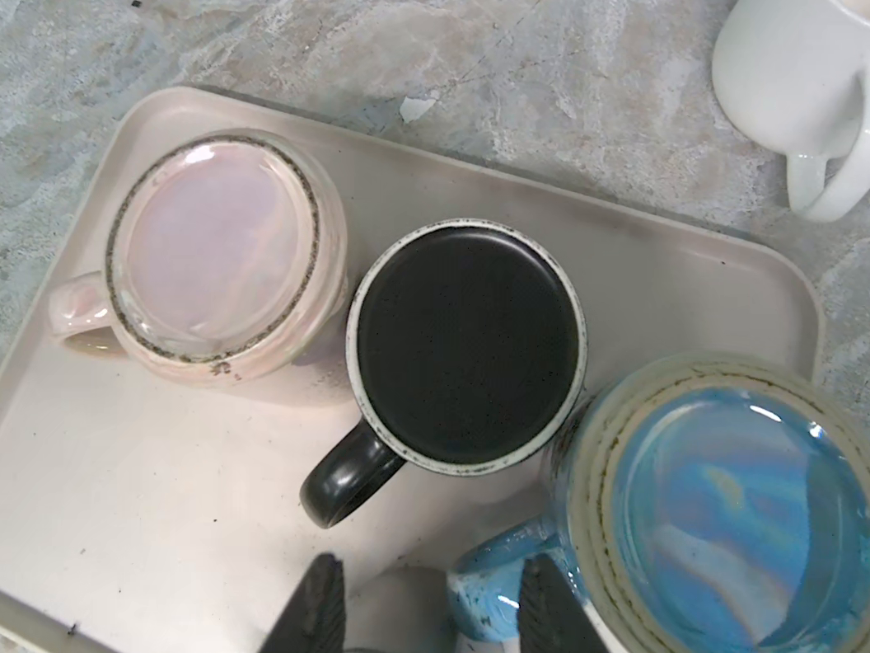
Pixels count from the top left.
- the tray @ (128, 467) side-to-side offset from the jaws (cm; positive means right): -14.8
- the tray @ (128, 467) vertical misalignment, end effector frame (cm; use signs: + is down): 11.9
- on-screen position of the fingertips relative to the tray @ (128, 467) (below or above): below
